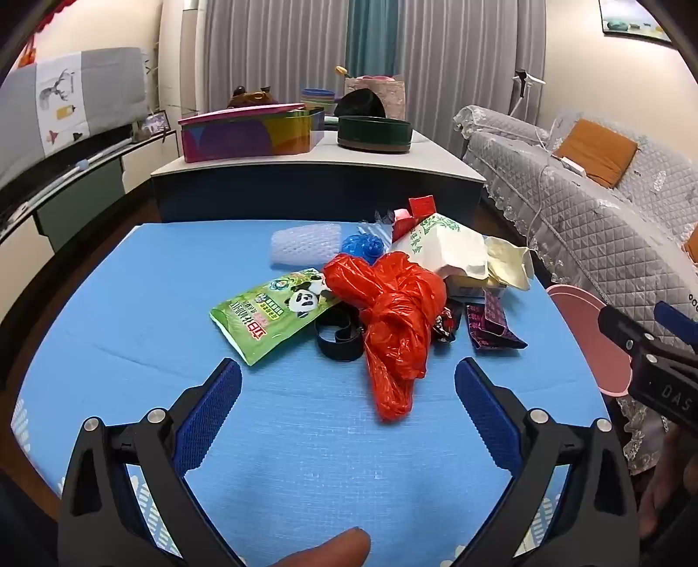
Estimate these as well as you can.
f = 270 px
more remote of the spot at pixel [189, 137] and the spot at pixel [457, 451] - The spot at pixel [189, 137]
the spot at pixel [458, 82] farther than the spot at pixel [402, 240] by - 1.257 m
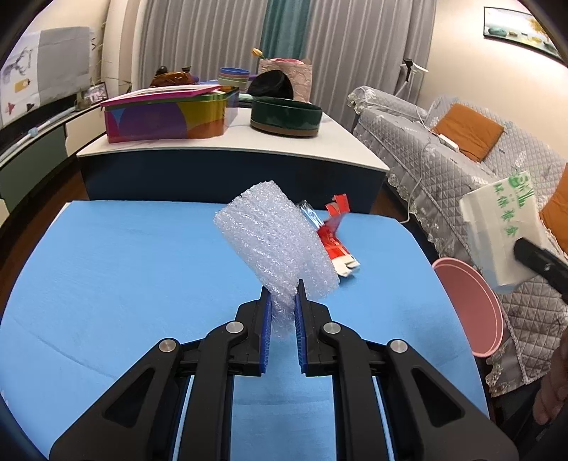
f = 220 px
more remote of the spot at pixel [431, 282] and the spot at pixel [389, 142] - The spot at pixel [389, 142]
the spot at pixel [337, 320] farther than the spot at pixel [190, 368] by - 0.169 m
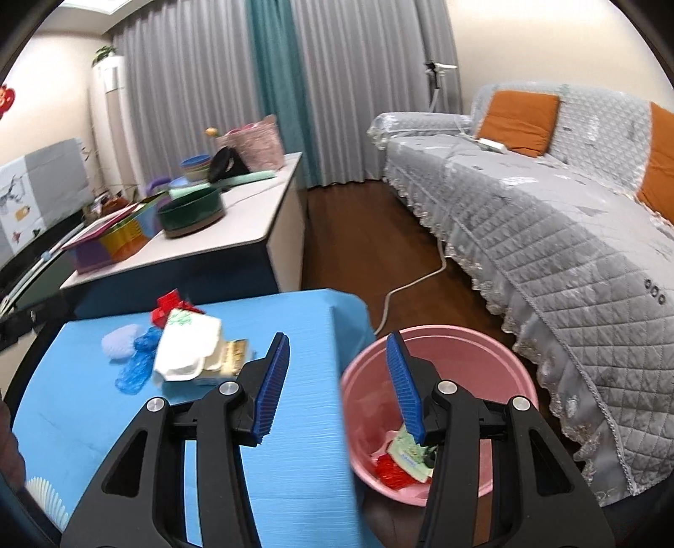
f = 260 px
more remote of the spot at pixel [374, 271] and the spot at pixel [390, 88] - The spot at pixel [390, 88]
the spot at pixel [396, 137] farther than the spot at pixel [520, 350] by - 0.921 m
